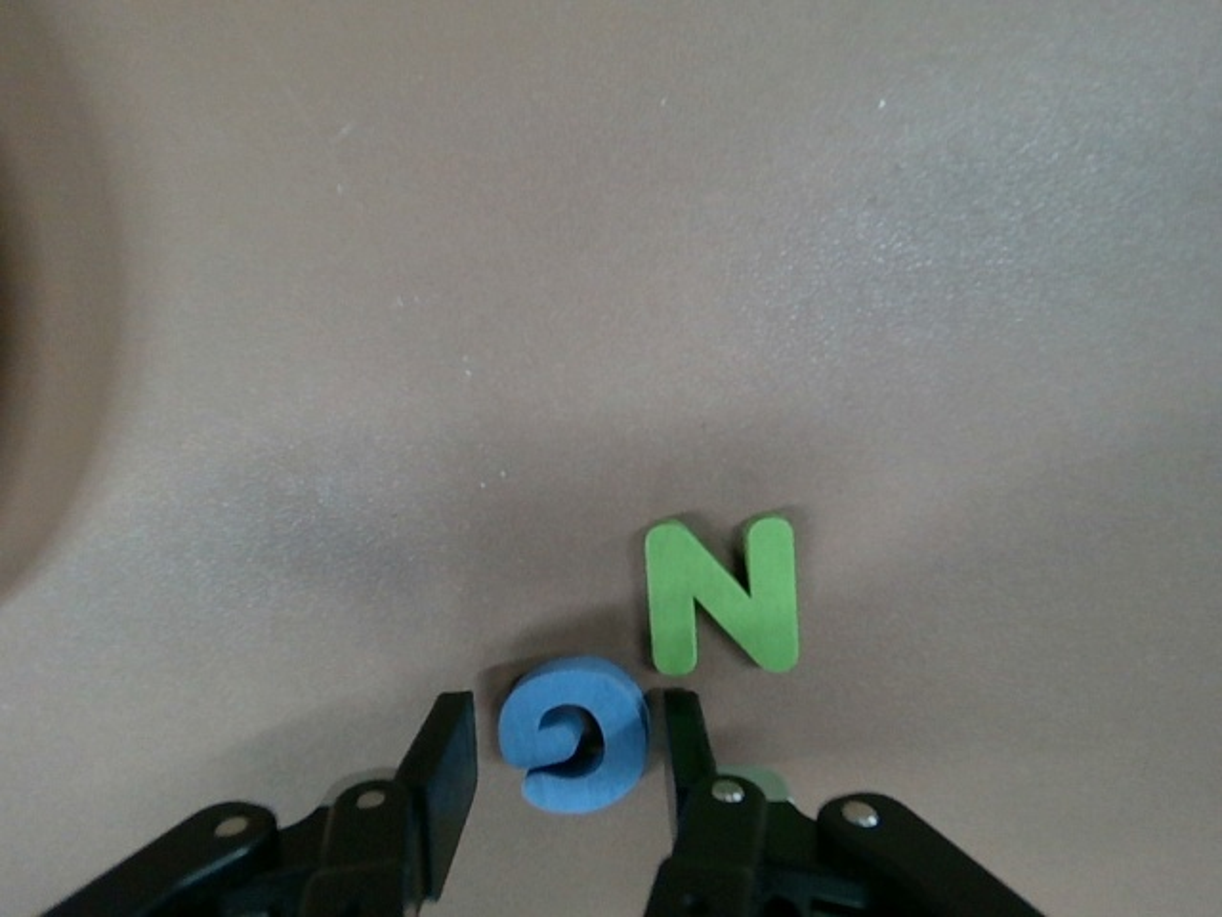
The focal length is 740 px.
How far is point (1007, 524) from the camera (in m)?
0.148
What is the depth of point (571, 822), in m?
0.163
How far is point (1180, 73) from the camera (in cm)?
13.8
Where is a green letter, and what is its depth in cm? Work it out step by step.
Pixel: (684, 574)
Endpoints: (647, 599), (796, 593)
Size in pixels = sqrt((796 - 647)^2 + (599 - 593)^2) = 149 px
True size ≈ 3.0 cm
Depth = focal length * true size / size in pixels = 740 * 3.0 / 149 = 14.9 cm
